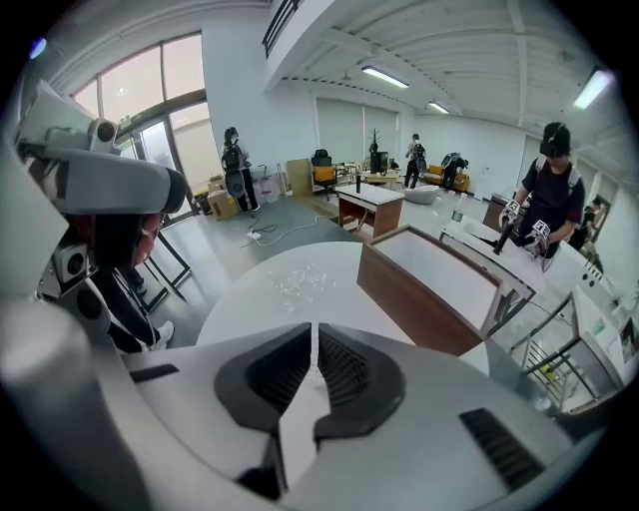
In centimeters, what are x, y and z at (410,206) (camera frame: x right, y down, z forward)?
(214.9, -103.6, 304.8)

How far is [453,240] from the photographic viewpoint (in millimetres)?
756

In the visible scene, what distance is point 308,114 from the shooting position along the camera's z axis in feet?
9.61

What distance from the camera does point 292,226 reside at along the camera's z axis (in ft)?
6.91

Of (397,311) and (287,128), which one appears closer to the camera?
(397,311)

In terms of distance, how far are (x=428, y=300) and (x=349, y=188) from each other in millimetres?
1649

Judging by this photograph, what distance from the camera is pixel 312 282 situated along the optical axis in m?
0.30

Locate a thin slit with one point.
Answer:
(314, 343)

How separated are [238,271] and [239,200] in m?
1.78

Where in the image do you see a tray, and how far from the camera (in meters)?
(428, 290), 0.151 meters

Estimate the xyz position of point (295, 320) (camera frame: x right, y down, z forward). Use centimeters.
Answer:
(-3.7, 11.8, 24.0)

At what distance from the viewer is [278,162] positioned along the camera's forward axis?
320.3cm

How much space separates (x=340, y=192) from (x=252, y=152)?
262.9cm

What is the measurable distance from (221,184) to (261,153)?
1.16 m

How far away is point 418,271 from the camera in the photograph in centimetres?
18.3

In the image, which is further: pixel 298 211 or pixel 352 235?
pixel 298 211

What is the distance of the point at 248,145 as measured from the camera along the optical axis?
8.975 ft

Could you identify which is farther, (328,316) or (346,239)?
(346,239)

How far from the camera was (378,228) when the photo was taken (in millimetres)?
1379
